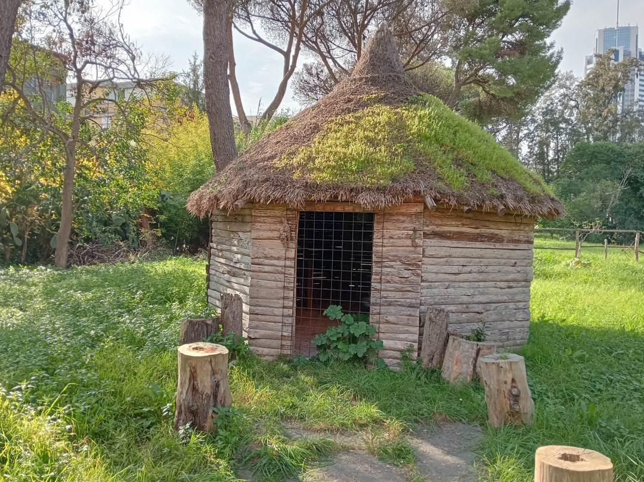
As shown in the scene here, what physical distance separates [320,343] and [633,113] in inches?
1717

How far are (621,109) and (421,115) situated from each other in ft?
141

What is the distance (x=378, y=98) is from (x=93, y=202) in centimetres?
1035

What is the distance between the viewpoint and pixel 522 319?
22.7ft

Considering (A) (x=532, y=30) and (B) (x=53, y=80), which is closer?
(B) (x=53, y=80)

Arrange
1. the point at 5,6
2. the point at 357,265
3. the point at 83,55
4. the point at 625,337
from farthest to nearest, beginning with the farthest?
the point at 83,55
the point at 357,265
the point at 625,337
the point at 5,6

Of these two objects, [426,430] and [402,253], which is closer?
[426,430]

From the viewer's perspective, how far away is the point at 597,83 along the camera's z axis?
3738cm

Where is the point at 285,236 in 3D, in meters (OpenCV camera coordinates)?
(-0.48, -0.06, 6.13)

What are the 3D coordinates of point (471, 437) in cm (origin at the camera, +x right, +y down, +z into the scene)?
(143, 187, 436)

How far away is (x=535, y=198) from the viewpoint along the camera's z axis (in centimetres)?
661

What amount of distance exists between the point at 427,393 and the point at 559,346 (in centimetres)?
301

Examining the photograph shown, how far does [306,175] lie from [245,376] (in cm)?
263

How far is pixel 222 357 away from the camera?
4012mm

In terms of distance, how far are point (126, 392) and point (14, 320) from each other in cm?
359

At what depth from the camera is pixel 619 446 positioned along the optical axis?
3842 millimetres

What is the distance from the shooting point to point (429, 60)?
17.2m

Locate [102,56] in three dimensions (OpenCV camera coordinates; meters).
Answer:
(-6.18, -5.17, 12.89)

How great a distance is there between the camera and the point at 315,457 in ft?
12.6

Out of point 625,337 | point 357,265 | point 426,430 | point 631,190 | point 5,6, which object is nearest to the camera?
point 426,430

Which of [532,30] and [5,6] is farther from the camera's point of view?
[532,30]

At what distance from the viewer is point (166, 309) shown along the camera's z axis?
7.71m

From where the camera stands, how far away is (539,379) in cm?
561
